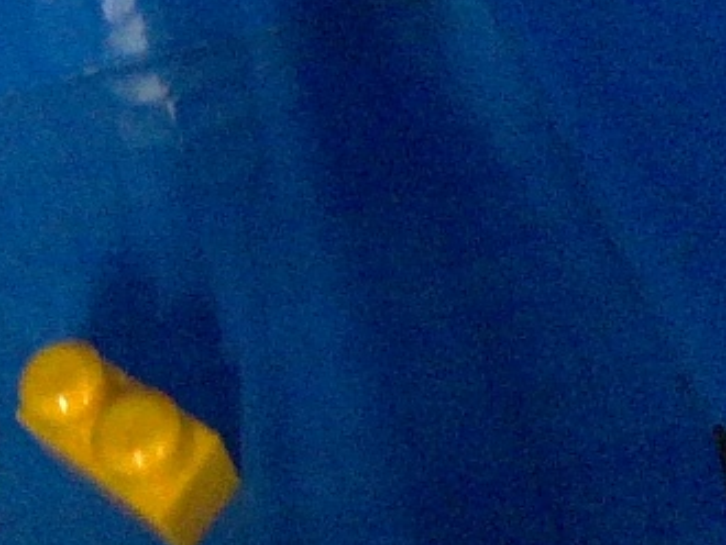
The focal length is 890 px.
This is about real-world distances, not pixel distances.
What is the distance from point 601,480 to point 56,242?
23.3cm

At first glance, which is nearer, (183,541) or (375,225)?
(183,541)

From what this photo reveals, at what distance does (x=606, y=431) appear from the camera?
0.992 feet

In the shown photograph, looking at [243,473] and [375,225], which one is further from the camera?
[375,225]

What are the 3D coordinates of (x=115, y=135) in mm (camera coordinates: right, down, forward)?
(-114, -63, 398)

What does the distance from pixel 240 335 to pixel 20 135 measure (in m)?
0.161

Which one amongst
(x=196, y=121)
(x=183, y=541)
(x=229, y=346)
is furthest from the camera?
(x=196, y=121)

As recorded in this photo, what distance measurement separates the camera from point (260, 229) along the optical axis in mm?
362

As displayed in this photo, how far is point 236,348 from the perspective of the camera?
332 millimetres

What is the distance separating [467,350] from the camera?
324 millimetres

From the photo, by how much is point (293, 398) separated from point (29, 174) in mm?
171

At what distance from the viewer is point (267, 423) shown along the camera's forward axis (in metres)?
0.314

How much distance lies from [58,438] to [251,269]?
0.388 ft

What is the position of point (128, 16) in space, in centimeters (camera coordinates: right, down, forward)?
(-11.0, -12.0, 40.4)

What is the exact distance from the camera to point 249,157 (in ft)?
1.259

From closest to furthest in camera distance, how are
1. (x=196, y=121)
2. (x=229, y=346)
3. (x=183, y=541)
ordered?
(x=183, y=541) < (x=229, y=346) < (x=196, y=121)

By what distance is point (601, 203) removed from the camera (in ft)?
1.149

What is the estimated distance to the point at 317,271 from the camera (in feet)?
1.145

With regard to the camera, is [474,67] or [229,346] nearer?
[229,346]

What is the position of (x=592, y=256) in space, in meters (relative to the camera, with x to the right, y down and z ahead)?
(0.084, -0.006, 0.340)

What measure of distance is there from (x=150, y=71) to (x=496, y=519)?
0.854 feet

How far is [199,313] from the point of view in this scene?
343mm

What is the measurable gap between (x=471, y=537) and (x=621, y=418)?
0.210 ft
